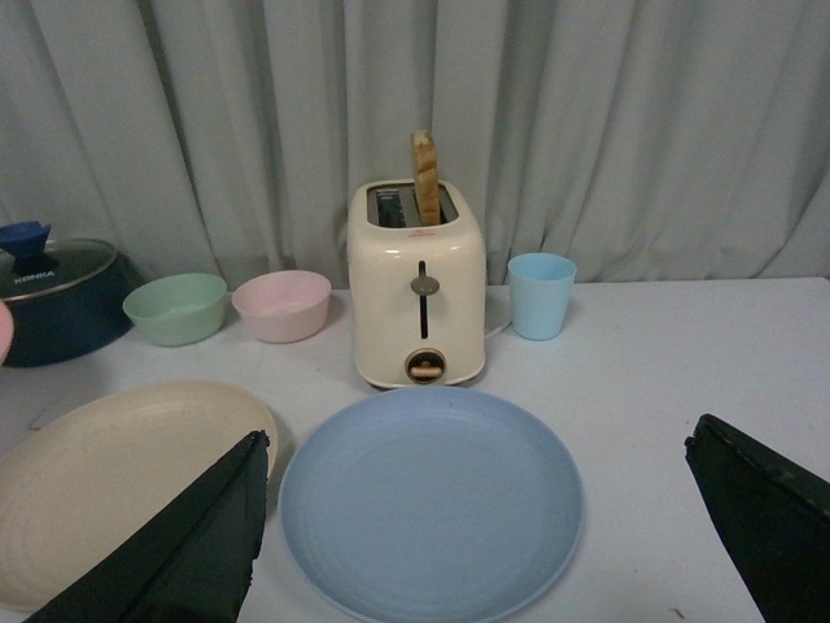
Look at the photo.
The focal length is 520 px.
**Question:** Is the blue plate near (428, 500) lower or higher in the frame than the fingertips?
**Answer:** lower

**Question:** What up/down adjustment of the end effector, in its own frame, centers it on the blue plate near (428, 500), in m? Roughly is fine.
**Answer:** down by 0.25

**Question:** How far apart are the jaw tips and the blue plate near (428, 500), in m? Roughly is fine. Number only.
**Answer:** 0.32

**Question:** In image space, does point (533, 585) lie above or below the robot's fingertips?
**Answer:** below

